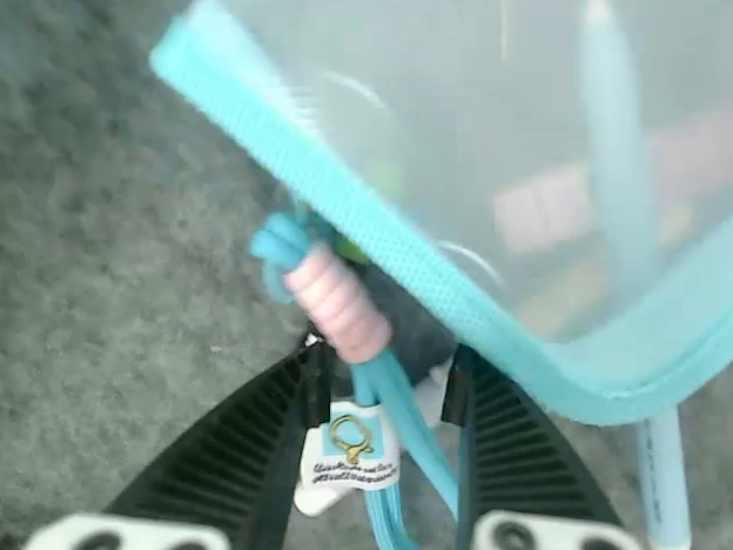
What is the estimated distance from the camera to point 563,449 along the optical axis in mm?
95

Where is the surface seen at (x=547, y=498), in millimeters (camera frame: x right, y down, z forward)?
(29, 35, 84)

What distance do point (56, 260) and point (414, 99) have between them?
0.107 meters

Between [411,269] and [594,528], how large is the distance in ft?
0.207

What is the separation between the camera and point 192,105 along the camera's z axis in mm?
135

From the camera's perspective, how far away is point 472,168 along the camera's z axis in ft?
0.455

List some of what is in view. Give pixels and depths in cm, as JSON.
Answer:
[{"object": "pale-blue pen", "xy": [617, 172], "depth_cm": 13.9}]

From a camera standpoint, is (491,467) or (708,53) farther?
(708,53)

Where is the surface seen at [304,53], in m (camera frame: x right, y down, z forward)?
(-0.015, -0.054, 0.129)

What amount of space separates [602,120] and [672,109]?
0.059 ft

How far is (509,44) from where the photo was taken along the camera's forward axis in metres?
0.129

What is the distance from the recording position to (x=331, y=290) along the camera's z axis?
127 millimetres

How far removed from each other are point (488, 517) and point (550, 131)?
9.7cm

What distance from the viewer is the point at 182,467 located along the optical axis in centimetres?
8.8

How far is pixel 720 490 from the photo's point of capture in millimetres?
174

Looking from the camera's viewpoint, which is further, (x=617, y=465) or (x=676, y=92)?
(x=617, y=465)

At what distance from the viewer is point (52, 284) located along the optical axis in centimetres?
15.2

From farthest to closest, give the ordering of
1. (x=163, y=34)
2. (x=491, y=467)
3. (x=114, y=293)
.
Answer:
1. (x=114, y=293)
2. (x=163, y=34)
3. (x=491, y=467)
